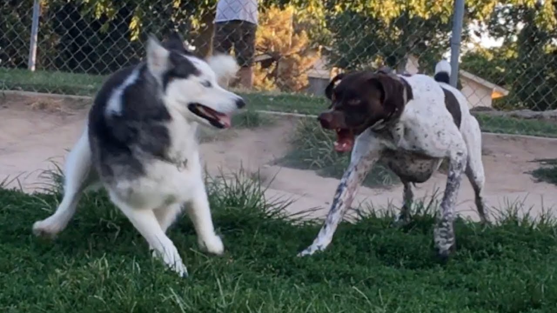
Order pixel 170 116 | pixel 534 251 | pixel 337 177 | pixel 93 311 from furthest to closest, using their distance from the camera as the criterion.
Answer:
pixel 337 177 > pixel 534 251 > pixel 170 116 > pixel 93 311

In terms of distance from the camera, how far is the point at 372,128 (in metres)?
4.48

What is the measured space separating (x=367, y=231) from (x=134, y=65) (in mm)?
1599

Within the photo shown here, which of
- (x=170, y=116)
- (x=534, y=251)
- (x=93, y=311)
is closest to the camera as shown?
(x=93, y=311)

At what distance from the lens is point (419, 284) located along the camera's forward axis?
13.0 feet

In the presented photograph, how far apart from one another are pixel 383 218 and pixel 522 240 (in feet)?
2.73

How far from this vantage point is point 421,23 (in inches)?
425

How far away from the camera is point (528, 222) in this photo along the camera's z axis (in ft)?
17.2

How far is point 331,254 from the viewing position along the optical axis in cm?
442

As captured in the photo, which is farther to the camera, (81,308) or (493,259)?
(493,259)

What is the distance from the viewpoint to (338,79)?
4.50 m

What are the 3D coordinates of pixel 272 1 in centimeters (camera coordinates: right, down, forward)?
(-8, -216, 1258)

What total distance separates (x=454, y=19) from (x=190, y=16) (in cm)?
525

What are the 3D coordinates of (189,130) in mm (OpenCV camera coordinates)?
(-393, -117, 4000)

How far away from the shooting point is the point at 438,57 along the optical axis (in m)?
11.4

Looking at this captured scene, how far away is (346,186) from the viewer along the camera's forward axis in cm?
474

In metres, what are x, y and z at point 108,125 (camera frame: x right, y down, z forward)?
(-0.75, -0.14, 4.00)

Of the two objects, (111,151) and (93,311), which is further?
(111,151)

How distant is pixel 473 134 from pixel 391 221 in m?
0.72

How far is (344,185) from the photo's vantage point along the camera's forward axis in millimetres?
4746

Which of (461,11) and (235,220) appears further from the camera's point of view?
(461,11)

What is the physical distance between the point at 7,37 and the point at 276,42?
762 inches

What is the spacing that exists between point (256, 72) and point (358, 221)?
21539 mm
